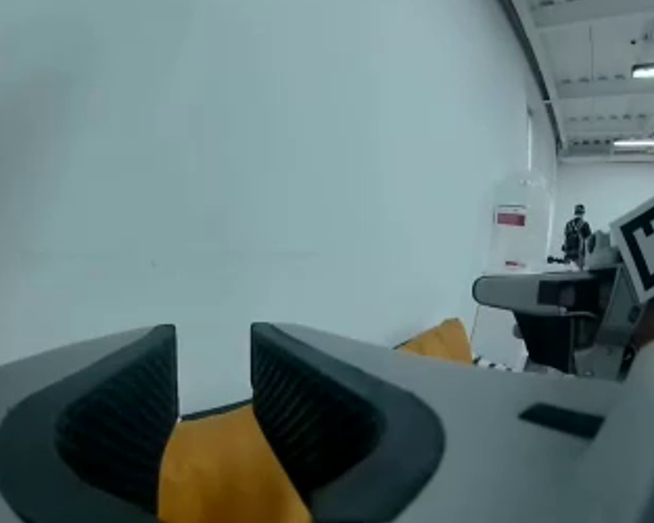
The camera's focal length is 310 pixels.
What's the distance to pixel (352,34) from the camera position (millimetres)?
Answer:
630 mm.
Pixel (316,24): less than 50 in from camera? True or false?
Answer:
True.
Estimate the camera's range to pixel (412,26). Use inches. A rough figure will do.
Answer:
34 in.
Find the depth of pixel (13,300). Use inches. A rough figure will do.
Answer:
10 in.
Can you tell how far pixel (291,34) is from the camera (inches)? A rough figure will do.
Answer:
19 in.
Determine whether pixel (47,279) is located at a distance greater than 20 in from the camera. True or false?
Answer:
False.
